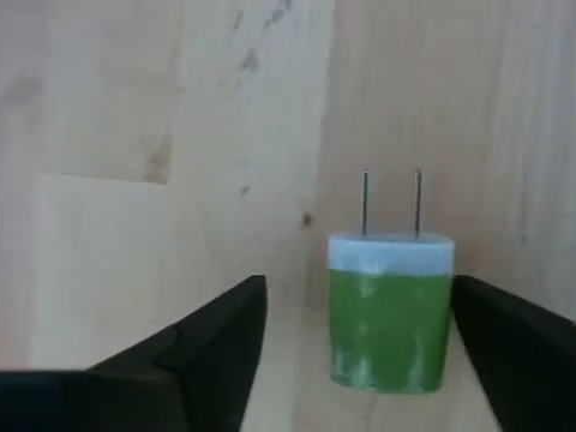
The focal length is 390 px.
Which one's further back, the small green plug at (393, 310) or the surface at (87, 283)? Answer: surface at (87, 283)
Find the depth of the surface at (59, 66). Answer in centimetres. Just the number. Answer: 12.9
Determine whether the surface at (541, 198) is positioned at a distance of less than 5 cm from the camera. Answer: Nope.
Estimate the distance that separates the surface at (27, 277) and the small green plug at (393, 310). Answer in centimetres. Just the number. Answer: 12.1
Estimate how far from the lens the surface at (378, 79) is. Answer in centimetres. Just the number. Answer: 10.6
